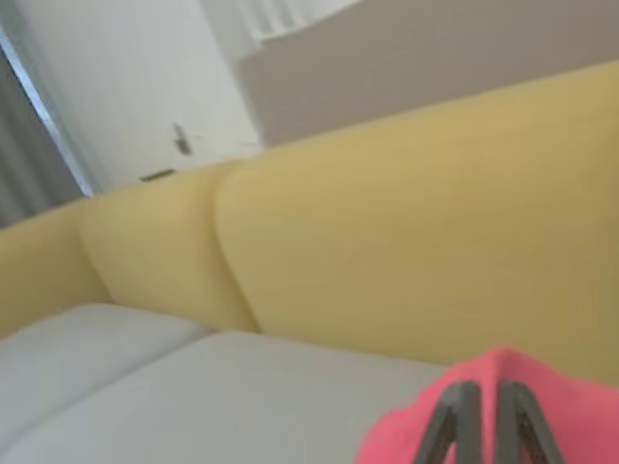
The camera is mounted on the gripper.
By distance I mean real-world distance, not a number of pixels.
Straight-line distance, pixel (454, 125) to pixel (152, 223): 3.7 ft.
Of pixel (226, 179) and pixel (343, 448), the camera is closer to pixel (343, 448).
In the depth comparison of pixel (152, 223) and pixel (116, 281), the closer one is pixel (152, 223).
The camera depth at pixel (164, 307) is 6.8 ft.
Looking through the camera, pixel (202, 429) is about 3.3 ft away.
Measured from the camera, pixel (454, 125) is 2.9 ft away.
In the real scene, pixel (164, 307) and pixel (116, 281) are separated by 1.4 ft, point to point.
In the real scene, pixel (226, 179) and pixel (202, 429) are separated by 2.2 ft, point to point.
